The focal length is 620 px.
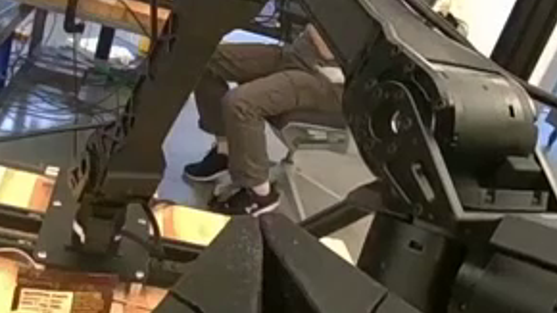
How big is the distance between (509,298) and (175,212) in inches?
25.16

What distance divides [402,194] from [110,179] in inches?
15.73

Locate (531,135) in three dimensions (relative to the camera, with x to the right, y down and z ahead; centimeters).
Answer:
(11.3, -1.0, 29.4)

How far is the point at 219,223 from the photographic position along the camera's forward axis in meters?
0.858

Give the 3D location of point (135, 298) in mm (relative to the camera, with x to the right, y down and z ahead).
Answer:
(-150, 148, 640)

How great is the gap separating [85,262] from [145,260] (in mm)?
65

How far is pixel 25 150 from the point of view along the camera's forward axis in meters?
2.155

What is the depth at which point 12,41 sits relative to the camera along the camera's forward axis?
2.593 meters

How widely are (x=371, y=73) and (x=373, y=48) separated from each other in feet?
0.042

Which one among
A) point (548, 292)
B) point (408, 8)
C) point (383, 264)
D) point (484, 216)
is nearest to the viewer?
point (548, 292)

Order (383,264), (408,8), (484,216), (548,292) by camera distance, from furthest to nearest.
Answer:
(408,8)
(383,264)
(484,216)
(548,292)

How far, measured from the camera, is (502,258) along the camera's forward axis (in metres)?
0.260

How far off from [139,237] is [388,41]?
0.478m

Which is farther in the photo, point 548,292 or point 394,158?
point 394,158

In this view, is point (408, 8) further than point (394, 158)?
Yes

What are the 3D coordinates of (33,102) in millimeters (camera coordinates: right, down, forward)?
(-1015, -222, 2475)

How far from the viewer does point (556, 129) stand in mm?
4657

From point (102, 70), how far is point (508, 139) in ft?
9.508

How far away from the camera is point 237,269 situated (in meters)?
0.082

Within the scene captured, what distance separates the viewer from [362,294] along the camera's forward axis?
0.077 meters

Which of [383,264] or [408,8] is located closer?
[383,264]

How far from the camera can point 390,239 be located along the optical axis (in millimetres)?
288

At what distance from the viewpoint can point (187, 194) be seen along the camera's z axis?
2.412 meters
